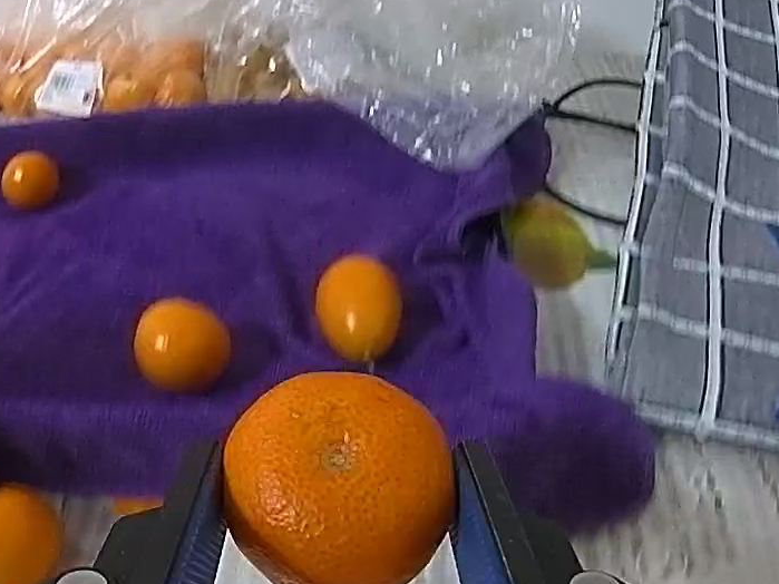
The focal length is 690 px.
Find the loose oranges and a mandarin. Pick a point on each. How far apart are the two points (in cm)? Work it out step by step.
Loose oranges: at (182, 344), depth ≈ 23.5 cm
Mandarin: at (339, 483), depth ≈ 10.0 cm
Difference in the image plane ≈ 5.5 cm
Depth difference = 23.5 - 10.0 = 13.5 cm
Straight-line distance = √(difference in the image plane² + depth difference²) = √(5.5² + 13.5²) = 14.6 cm
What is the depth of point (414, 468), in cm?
10.3
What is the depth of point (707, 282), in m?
0.250
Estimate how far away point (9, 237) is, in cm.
33.8
